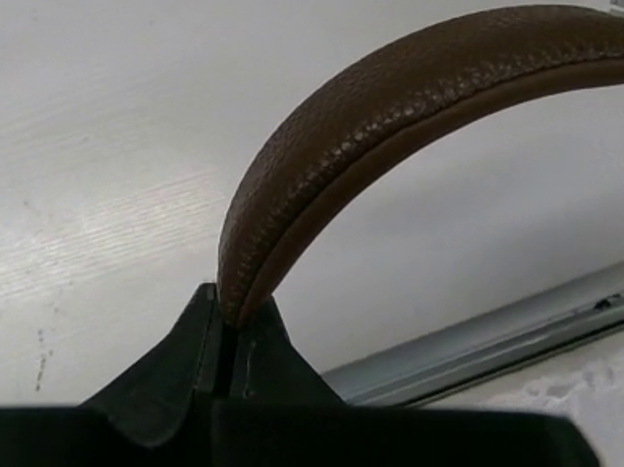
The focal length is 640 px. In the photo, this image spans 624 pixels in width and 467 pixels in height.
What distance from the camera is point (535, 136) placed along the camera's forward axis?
1.479ft

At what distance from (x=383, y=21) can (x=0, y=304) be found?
32.1 centimetres

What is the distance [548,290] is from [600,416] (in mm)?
91

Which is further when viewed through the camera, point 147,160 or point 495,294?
point 495,294

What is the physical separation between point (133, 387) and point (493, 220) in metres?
0.391

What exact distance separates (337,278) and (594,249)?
0.181 meters

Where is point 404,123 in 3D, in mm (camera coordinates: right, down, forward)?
(15, -18, 105)

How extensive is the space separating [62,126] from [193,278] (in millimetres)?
134

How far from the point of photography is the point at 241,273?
115mm

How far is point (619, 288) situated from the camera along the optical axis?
0.458m

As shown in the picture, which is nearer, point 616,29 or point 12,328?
point 616,29

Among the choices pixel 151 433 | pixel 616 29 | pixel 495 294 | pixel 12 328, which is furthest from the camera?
pixel 495 294

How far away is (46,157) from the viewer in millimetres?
411

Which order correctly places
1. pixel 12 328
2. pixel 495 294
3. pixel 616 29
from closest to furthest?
pixel 616 29
pixel 12 328
pixel 495 294

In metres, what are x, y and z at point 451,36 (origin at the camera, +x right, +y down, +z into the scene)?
(0.024, -0.033, 0.109)

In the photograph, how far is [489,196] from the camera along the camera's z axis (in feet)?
1.463

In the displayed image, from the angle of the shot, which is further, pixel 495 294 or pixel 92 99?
pixel 495 294

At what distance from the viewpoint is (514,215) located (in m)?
0.448

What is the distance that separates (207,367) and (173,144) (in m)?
0.343

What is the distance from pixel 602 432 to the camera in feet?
1.458

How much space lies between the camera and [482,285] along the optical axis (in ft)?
1.458

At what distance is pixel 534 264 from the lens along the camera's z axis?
0.449 m

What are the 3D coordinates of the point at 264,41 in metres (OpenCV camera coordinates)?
(-0.033, -0.131, 0.430)
